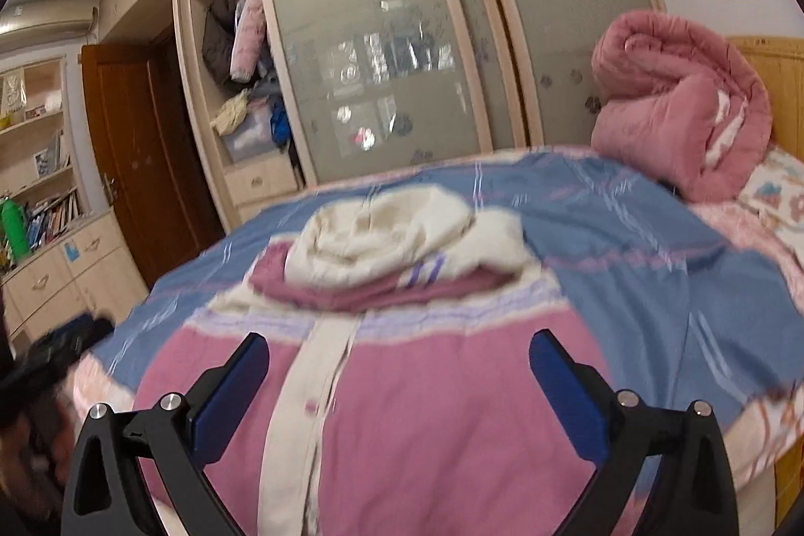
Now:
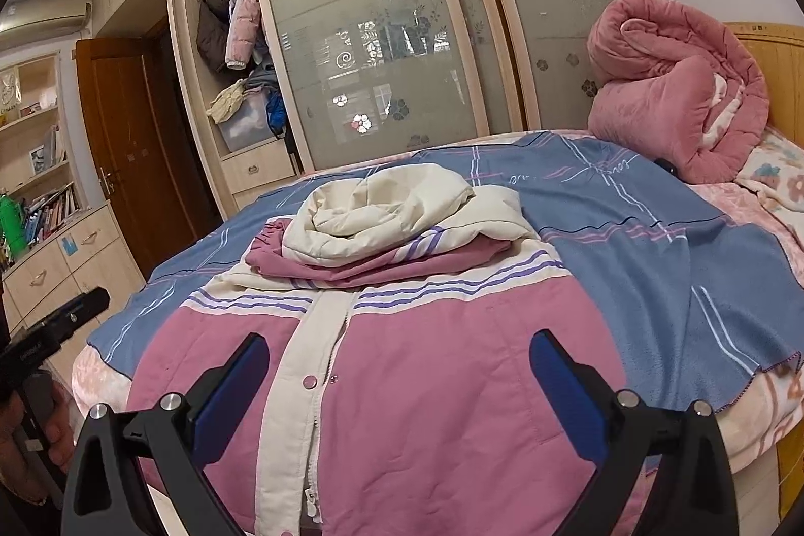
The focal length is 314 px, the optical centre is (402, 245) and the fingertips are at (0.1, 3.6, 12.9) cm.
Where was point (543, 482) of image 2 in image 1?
[538, 507]
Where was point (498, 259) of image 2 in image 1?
[499, 287]
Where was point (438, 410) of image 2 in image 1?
[437, 441]
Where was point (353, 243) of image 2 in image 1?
[355, 271]
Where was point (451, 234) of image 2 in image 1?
[452, 264]
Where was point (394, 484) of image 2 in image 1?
[393, 508]
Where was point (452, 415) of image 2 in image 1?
[450, 446]
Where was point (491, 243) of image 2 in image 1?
[492, 274]
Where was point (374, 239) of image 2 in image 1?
[376, 267]
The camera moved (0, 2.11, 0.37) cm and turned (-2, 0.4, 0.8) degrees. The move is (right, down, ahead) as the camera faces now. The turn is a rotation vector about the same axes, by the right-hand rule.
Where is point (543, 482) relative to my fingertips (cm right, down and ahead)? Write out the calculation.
Same point in image 1: (538, 507)
Lens distortion: too large to triangulate
Depth ~ 15.0 cm
Right of the camera ~ 9.5 cm
Down from the camera ~ 16.0 cm
Offset = (right, down, depth) - fingertips = (9.5, 16.0, 15.0) - (0.1, 3.6, 12.9) = (9.4, 12.4, 2.1) cm
Between the fingers? no
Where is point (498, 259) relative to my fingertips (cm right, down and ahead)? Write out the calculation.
Same point in image 1: (499, 287)
Lens distortion: too large to triangulate
Depth ~ 36.0 cm
Right of the camera ~ 11.4 cm
Down from the camera ~ 1.6 cm
Offset = (right, down, depth) - fingertips = (11.4, 1.6, 36.0) - (0.1, 3.6, 12.9) = (11.3, -2.0, 23.1) cm
Between the fingers? no
